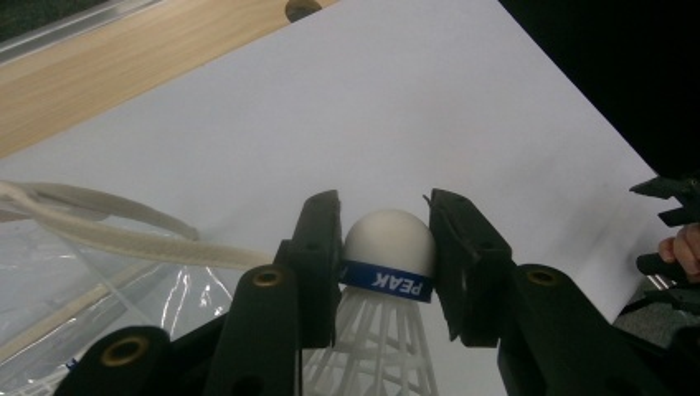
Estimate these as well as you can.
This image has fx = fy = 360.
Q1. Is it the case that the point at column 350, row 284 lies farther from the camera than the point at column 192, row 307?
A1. no

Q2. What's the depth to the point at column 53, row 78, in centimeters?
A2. 34.3 cm

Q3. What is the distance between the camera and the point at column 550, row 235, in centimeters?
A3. 41.5 cm

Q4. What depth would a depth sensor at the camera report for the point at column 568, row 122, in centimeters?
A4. 46.6 cm

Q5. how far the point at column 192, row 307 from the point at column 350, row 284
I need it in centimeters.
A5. 26.9 cm

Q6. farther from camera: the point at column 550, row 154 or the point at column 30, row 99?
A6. the point at column 550, row 154

